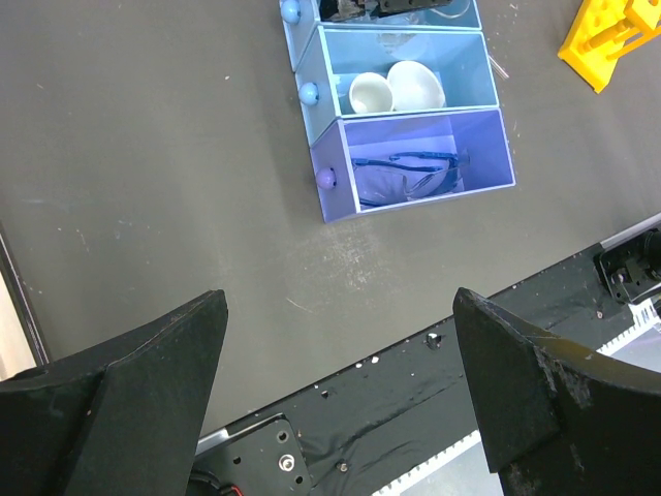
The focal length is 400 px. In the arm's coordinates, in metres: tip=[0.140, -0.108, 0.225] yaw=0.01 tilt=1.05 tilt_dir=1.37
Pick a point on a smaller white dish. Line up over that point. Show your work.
Smaller white dish: at (370, 92)
Spot straight below the gripper: (255, 303)
Offset right in the image ~ 0.094 m
Offset up in the image ~ 0.193 m
Image right, in the arm's axes = (cos(yaw), sin(yaw)) = (cos(0.01), sin(0.01)) = (1.000, 0.010)
Image up, in the arm's axes = (-sin(yaw), cos(yaw)) = (-0.010, 1.000)
Move = offset right * image right + offset up * image up = 0.094 * (1.000, 0.010) + 0.193 * (-0.010, 1.000) = (0.092, 0.194) m
Target = tip + move = (0.140, -0.108) + (0.092, 0.194) = (0.232, 0.086) m
Length of the move = sqrt(0.092**2 + 0.194**2) = 0.215 m
Already lined up (within 0.02 m)? 0.215 >= 0.02, so no
